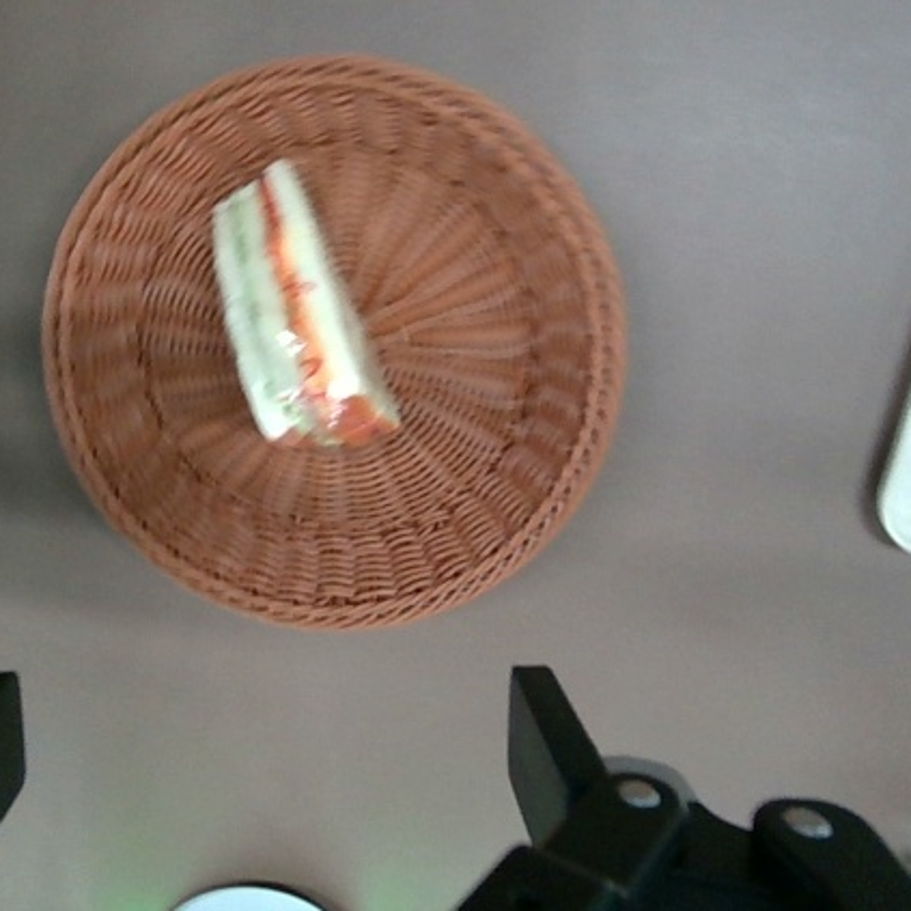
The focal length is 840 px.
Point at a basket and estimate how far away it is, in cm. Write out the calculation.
Location: (496, 309)
Edges: (41, 343), (623, 343)
Apparent span = 623 - 41 = 582 px
True span: about 29.2 cm
Depth = focal length * true span / apparent span = 840 * 29.2 / 582 = 42.1 cm
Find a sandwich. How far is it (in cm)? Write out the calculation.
Location: (293, 309)
Edges: (229, 340), (342, 292)
Apparent span = sqrt((342 - 229)^2 + (340 - 292)^2) = 123 px
True span: about 5.5 cm
Depth = focal length * true span / apparent span = 840 * 5.5 / 123 = 37.6 cm
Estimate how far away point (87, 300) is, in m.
0.429
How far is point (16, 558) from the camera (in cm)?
51.6
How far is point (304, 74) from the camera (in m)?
0.390
